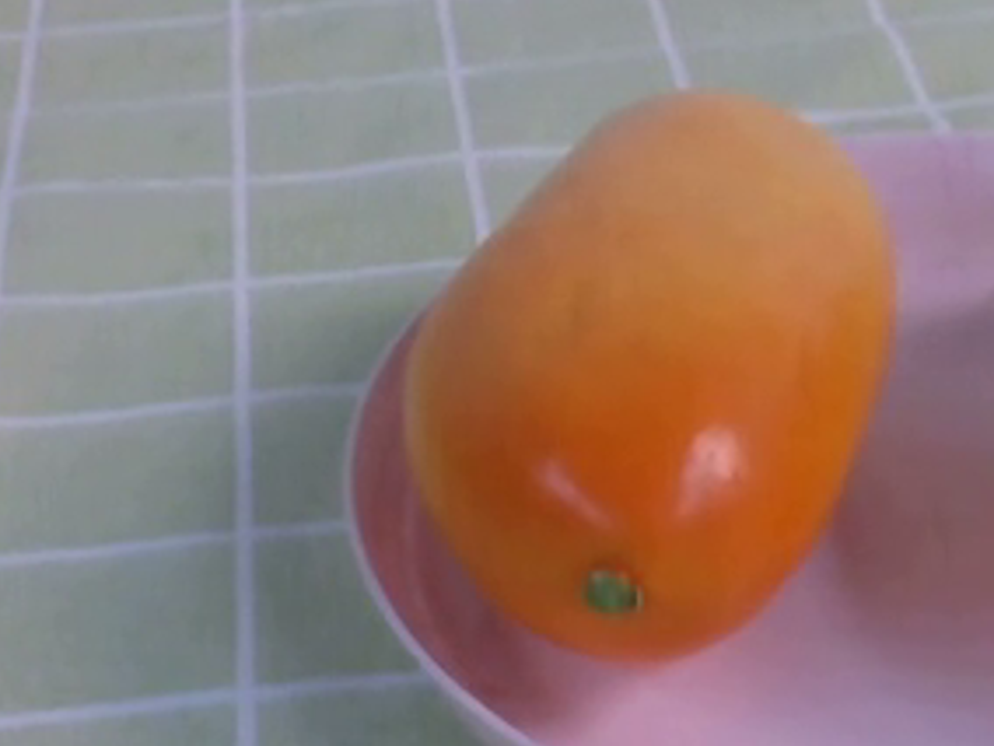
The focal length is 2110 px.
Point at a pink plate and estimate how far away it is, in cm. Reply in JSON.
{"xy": [939, 744], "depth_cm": 30.2}
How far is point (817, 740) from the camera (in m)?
0.30
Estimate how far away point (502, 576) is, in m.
0.30
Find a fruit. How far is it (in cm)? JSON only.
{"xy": [642, 373], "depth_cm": 28.6}
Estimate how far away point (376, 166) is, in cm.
44.4
